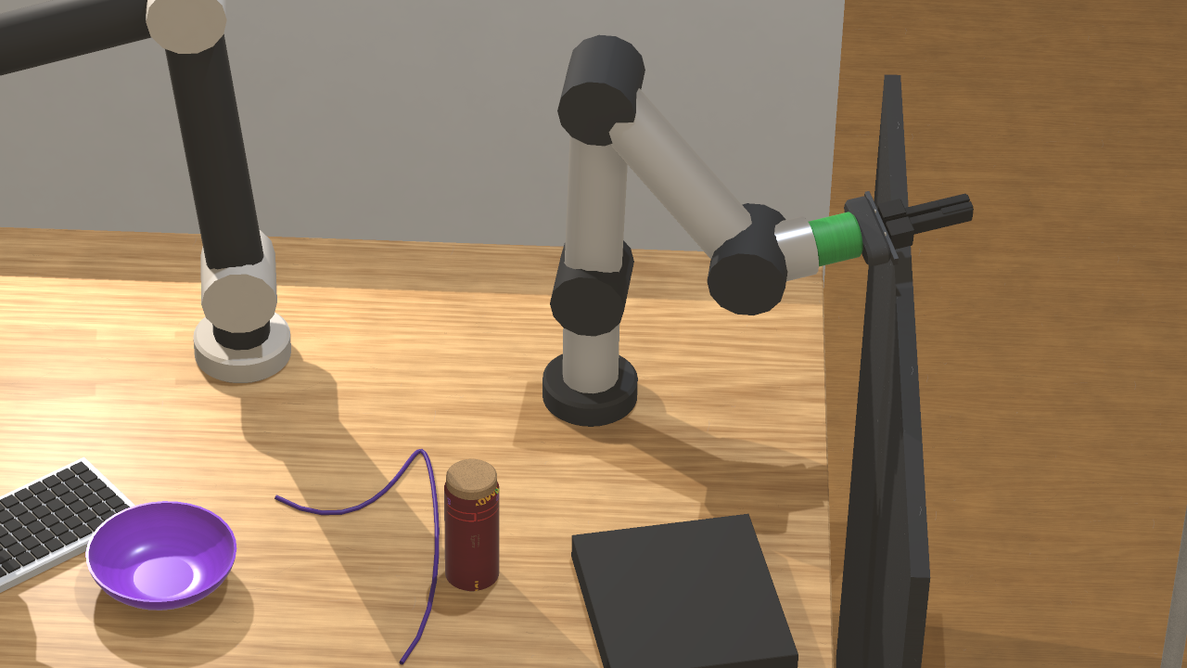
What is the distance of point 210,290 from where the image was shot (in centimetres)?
419.8

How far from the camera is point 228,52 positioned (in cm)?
445.1

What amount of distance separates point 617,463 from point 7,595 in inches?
28.69

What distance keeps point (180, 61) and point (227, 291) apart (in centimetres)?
32.1

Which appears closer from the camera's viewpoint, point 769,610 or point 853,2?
point 769,610

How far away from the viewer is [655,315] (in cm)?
439.9

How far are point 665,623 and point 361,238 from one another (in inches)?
36.34

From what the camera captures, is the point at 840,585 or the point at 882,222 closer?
the point at 882,222

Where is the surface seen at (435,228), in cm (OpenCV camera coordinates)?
(-20.6, -13.7, 461.3)

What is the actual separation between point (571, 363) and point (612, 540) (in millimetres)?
277

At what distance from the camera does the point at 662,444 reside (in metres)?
4.207

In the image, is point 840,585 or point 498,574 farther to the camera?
point 840,585

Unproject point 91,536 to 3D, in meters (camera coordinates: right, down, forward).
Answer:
(-0.568, 0.229, 3.997)

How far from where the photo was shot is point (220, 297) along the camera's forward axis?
4.205 metres

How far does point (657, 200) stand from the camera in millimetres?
4573

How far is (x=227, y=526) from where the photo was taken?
158.05 inches

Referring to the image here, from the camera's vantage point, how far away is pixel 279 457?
13.701 feet
